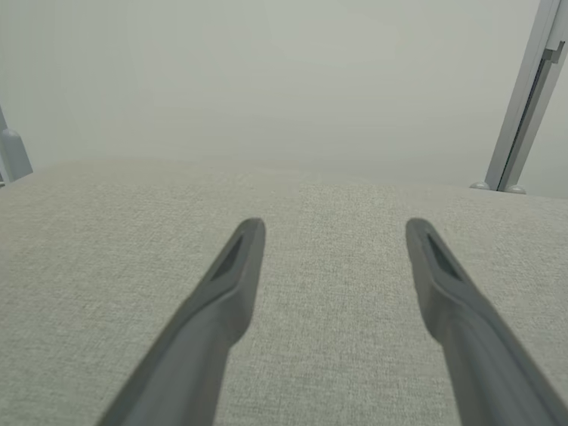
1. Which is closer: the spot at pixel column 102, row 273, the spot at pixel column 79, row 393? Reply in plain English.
the spot at pixel column 79, row 393
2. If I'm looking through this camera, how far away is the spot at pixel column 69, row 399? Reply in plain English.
That's 7.8 in.
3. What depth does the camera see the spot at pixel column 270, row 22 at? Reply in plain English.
Its depth is about 24.2 in.
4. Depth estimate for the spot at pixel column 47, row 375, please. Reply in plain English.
Depth: 8.2 in.
